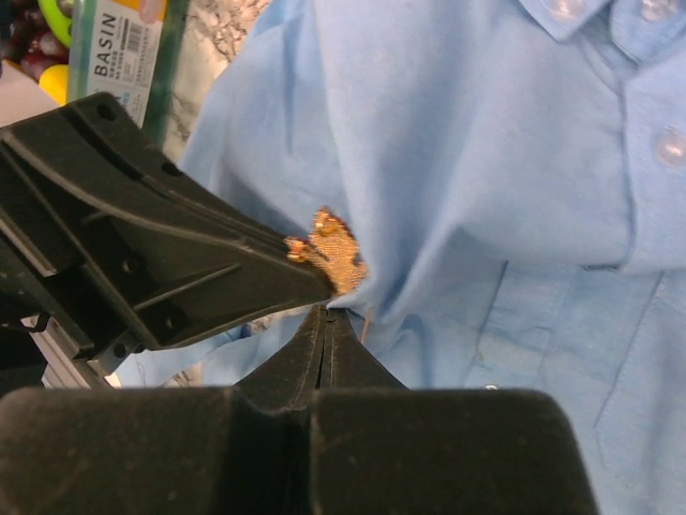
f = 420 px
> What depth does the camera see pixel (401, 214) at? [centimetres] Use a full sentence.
From where the picture was taken, pixel (401, 214) is about 14 cm away.
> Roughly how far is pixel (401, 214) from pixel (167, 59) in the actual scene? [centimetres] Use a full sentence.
The actual distance between pixel (401, 214) and pixel (167, 59) is close to 28 cm.
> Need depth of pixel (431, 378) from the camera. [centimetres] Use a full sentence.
Pixel (431, 378) sits 23 cm from the camera.
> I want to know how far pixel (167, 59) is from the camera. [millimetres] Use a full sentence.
Pixel (167, 59) is at a depth of 326 mm.
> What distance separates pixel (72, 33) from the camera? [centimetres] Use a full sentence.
Pixel (72, 33) has a depth from the camera of 25 cm.
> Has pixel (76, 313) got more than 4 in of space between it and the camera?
yep
